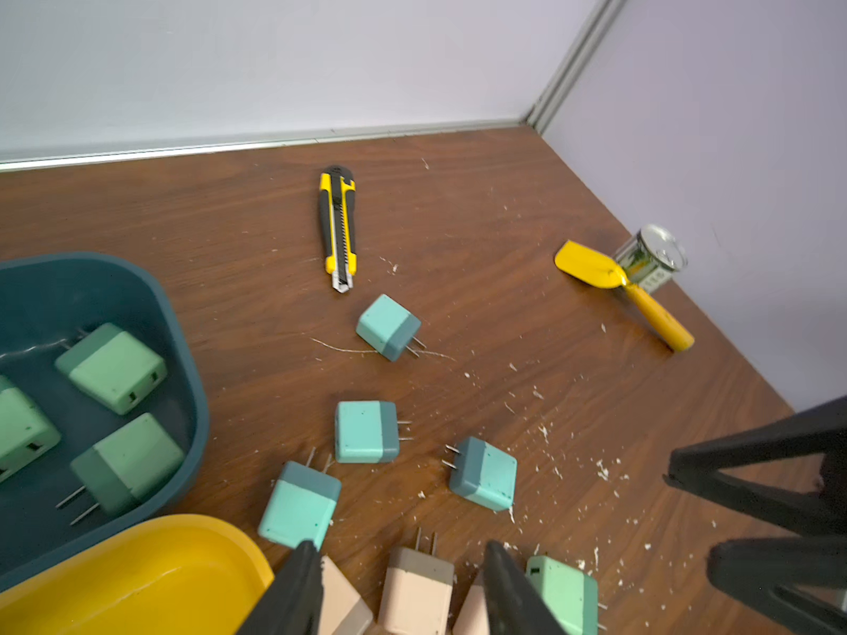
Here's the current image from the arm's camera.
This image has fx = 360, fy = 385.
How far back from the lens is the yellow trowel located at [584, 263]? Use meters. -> 0.473m
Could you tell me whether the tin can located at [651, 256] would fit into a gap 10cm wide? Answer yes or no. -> Yes
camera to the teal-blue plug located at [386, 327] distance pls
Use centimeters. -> 31.7cm
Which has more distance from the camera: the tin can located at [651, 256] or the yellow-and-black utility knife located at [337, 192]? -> The tin can
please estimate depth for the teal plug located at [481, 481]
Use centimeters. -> 27.3cm
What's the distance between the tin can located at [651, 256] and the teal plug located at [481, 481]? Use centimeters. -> 38.0cm
